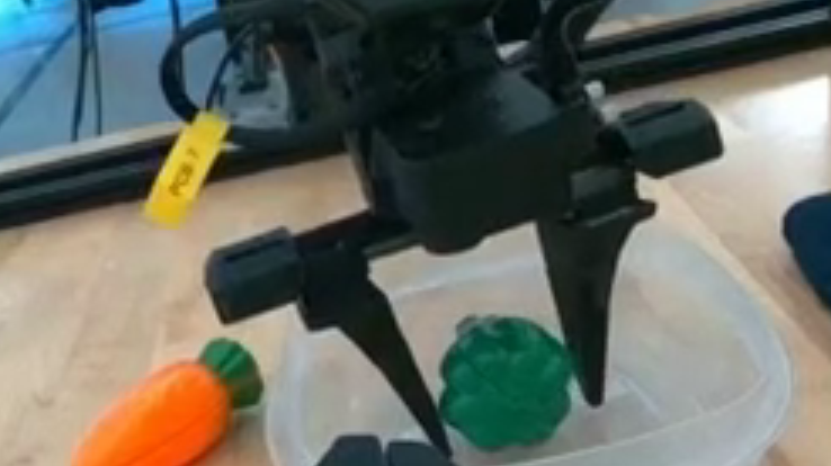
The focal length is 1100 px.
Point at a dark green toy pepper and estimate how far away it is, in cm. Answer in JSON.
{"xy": [508, 363], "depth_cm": 39.6}
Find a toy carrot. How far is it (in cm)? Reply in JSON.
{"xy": [163, 427], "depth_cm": 44.3}
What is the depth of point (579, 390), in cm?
41.2
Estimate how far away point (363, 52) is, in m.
0.349
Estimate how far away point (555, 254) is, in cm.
38.7
